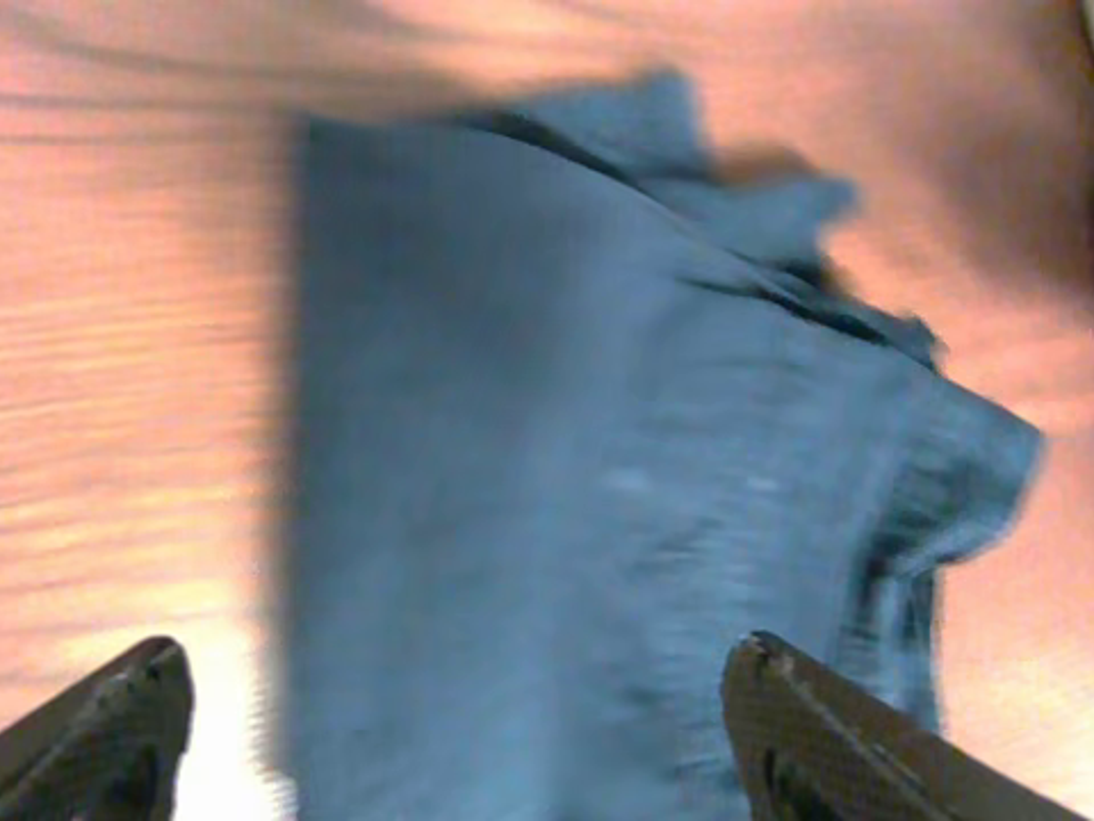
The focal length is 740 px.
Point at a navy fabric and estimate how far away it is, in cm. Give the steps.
Location: (646, 457)
Edge pixels: (295, 448), (1035, 448)
Span in the image = 1035 - 295 = 740 px
True span ≈ 26.6 cm
Distance from the camera = focal length * true span / span in the image = 740 * 26.6 / 740 = 26.6 cm
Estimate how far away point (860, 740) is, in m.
0.07
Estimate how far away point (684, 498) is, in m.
0.27
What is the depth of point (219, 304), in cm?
27.7
